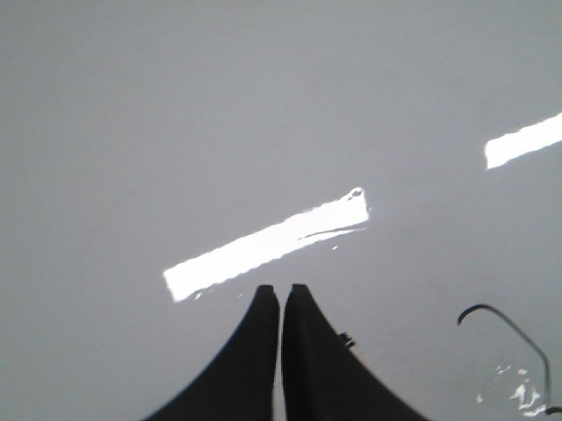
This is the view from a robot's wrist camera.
Q1. Is the point at (435, 180) out past 20 cm from the camera? Return a boolean.
A1. true

Q2. If you measured from the camera, would the point at (84, 338) or the point at (21, 194) be closer?
A2. the point at (84, 338)

Q3. which is nearer, the point at (95, 39) or the point at (327, 308)
A3. the point at (327, 308)

